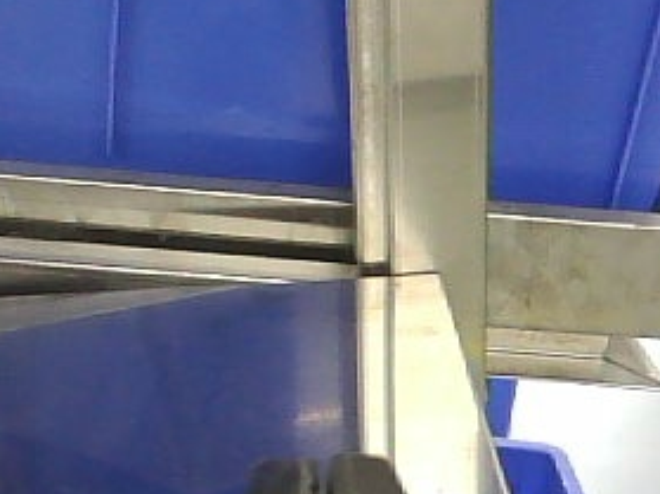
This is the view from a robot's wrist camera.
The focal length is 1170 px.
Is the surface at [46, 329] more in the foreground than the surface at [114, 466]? no
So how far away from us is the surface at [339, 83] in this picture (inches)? 25.5 inches
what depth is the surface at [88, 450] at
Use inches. 17.7 inches
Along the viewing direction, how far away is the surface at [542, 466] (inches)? 47.3 inches
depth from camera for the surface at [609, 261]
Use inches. 25.5 inches
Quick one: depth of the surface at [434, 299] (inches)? 22.0 inches
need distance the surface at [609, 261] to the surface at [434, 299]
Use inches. 5.4 inches
